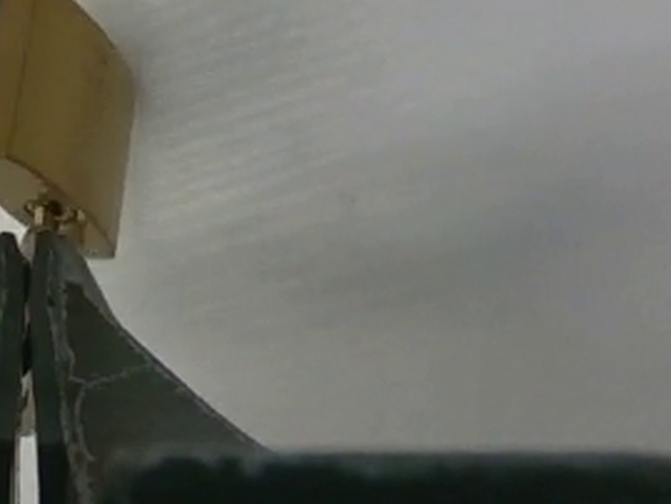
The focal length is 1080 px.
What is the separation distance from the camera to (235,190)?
7.60 inches

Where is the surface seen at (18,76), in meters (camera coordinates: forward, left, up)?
(0.146, 0.044, 0.024)

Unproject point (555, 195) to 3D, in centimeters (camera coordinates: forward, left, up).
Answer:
(19.8, -3.5, 1.0)

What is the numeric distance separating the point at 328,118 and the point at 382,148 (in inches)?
0.42

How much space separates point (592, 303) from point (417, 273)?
2.9cm

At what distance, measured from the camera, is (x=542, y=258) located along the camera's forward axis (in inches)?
7.90

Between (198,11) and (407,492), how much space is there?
0.158 m

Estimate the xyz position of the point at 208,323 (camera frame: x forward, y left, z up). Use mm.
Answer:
(199, 23, -13)

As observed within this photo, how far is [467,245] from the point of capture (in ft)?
0.653

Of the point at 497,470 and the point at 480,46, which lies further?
the point at 480,46

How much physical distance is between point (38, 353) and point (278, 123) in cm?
10.0

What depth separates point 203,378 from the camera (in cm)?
20.1

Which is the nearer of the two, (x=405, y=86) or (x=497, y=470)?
(x=497, y=470)

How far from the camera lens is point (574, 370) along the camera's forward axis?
0.677ft

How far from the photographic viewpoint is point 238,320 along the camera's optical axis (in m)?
0.199

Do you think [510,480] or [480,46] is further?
[480,46]

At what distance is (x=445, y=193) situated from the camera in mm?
196

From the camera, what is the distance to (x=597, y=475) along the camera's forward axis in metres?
0.038

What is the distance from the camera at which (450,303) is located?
20.1cm

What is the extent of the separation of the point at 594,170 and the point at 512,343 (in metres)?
0.033

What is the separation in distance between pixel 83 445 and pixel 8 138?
0.250 feet
